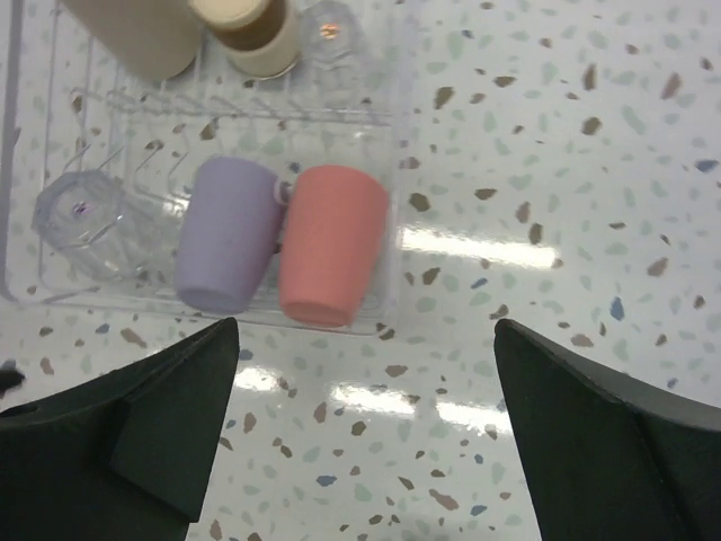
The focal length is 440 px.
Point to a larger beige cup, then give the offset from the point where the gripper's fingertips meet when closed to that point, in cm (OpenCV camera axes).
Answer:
(135, 28), offset (-18.6, -21.7, 20.2)

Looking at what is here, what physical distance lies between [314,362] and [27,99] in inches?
15.66

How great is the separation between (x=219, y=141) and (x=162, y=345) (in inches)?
8.29

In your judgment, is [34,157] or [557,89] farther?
[34,157]

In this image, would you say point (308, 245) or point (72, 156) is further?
point (72, 156)

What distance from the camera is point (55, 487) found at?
0.064 metres

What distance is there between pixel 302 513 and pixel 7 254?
15.78 inches

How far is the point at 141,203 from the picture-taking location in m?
0.432

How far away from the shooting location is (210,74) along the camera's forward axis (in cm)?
43.5

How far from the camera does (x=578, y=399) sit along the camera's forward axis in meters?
0.090

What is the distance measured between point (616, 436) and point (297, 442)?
398mm

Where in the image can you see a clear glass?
(85, 214)

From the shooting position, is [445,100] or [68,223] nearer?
[68,223]

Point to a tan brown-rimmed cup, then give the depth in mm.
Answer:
(254,28), 333 mm

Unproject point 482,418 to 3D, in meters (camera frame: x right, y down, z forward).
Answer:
(0.108, 0.135, 0.421)

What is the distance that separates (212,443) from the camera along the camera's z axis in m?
0.125

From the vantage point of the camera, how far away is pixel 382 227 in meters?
0.344

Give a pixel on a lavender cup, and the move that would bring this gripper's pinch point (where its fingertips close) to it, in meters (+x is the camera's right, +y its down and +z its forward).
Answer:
(229,231), offset (-0.099, -0.051, 0.168)

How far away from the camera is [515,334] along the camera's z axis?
0.129m

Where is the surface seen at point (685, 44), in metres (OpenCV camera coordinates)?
(0.292, -0.215, 0.405)

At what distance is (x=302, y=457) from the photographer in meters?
0.433

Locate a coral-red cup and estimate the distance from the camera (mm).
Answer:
(330, 240), 308 mm
